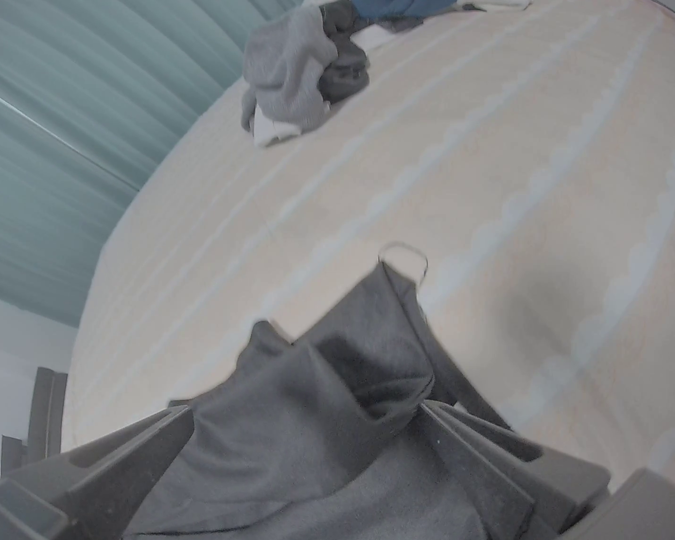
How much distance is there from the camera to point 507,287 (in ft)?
0.393

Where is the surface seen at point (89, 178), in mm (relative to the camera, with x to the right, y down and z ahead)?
(-1400, -570, 932)

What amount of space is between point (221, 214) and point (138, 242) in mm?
413

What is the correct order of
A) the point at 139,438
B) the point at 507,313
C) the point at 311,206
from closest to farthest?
the point at 139,438, the point at 507,313, the point at 311,206

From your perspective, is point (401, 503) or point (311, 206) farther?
point (311, 206)

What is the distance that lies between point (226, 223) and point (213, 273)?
2.76 inches

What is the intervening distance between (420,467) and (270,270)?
177 mm

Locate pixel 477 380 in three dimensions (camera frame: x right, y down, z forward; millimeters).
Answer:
(71, 53, 108)

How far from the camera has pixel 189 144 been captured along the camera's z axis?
0.695 metres

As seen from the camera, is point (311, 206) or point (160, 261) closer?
point (311, 206)

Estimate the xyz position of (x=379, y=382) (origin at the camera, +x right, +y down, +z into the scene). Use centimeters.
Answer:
(2.2, 5.7, 11.8)

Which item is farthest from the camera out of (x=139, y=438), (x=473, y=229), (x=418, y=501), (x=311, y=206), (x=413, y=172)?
(x=311, y=206)

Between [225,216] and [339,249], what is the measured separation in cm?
18.9

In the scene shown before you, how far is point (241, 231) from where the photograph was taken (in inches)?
10.17

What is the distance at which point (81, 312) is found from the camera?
1.386 m

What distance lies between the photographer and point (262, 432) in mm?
124

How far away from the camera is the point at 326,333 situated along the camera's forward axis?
146 millimetres

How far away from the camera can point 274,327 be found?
179 millimetres

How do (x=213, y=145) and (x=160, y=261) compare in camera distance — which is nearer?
(x=160, y=261)

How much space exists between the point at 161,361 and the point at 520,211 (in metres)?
0.369

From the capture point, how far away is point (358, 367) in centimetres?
12.7

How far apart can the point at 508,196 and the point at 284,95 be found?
23.7 centimetres

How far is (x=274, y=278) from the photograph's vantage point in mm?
201
